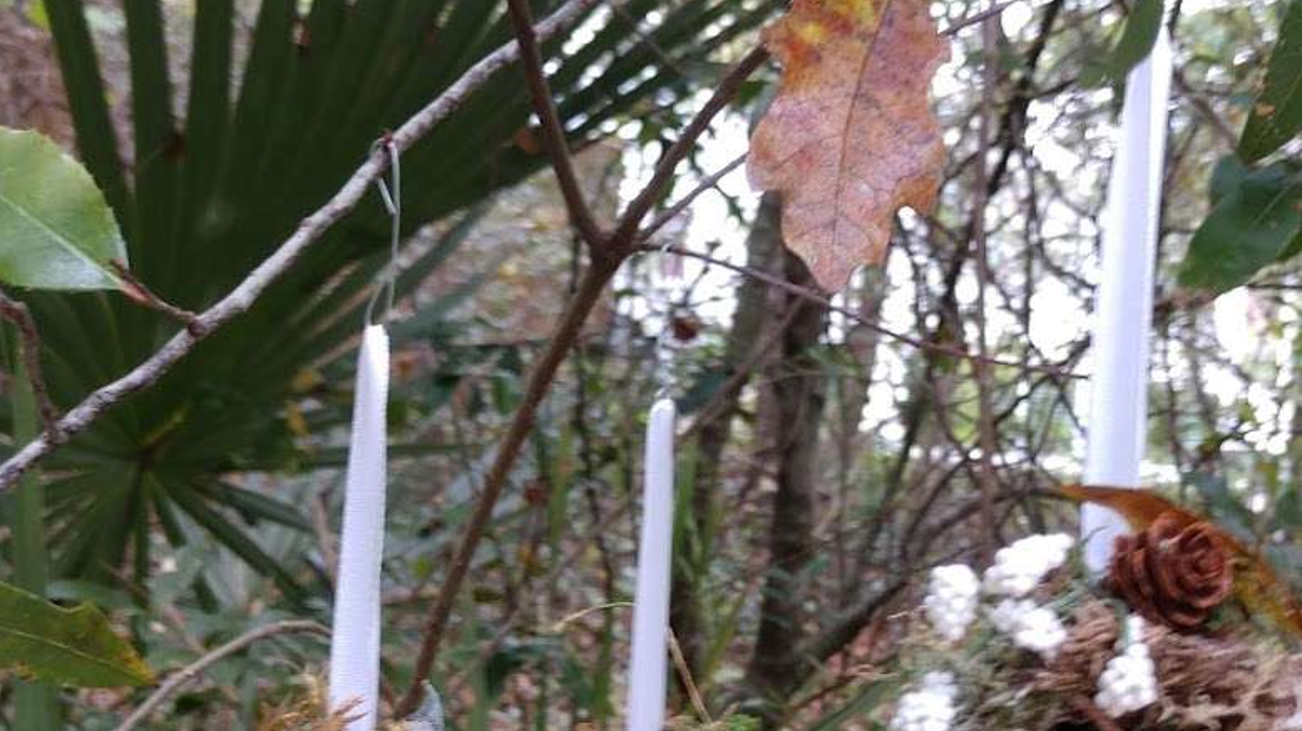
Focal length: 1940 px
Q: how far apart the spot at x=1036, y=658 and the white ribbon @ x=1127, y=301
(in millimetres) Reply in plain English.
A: Best guess: 92 mm.
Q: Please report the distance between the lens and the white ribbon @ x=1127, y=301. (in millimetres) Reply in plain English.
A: Looks like 478 mm.
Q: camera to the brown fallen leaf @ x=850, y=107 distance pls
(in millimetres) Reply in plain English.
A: Close to 440 mm.
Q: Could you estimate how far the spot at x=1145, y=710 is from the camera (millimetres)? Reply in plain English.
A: The depth is 486 mm.
